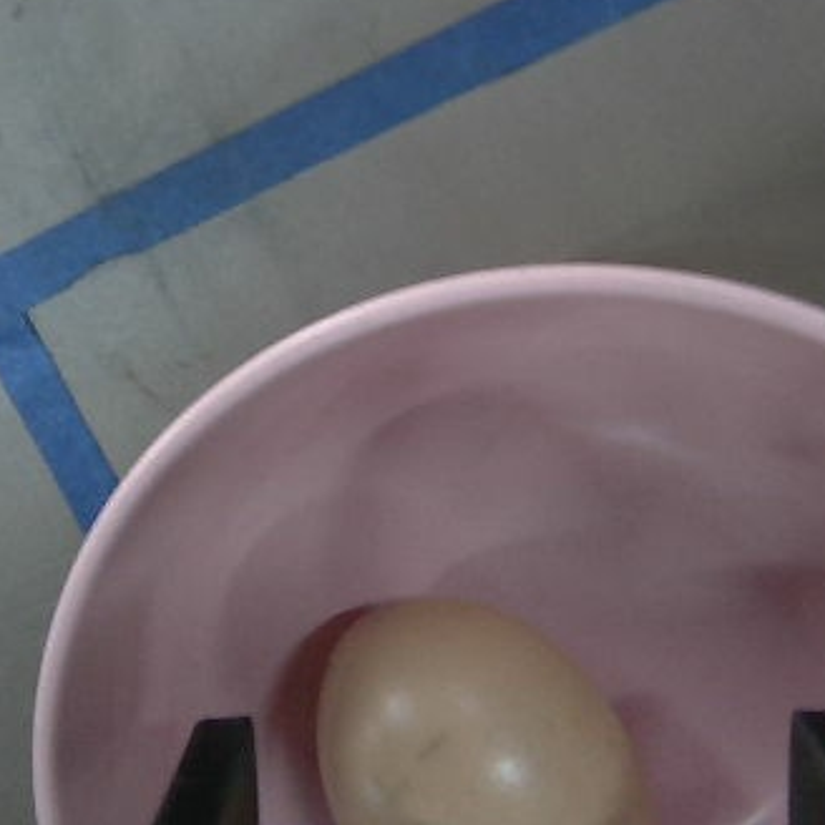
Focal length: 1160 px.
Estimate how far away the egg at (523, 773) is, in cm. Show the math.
True size ~ 4.5 cm
Edge pixels: (320, 773), (640, 773)
Apparent size = 640 - 320 = 320 px
Distance = focal length * true size / apparent size = 1160 * 4.5 / 320 = 16.3 cm
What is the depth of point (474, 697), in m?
0.158
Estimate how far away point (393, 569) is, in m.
0.179
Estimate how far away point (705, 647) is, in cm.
17.6
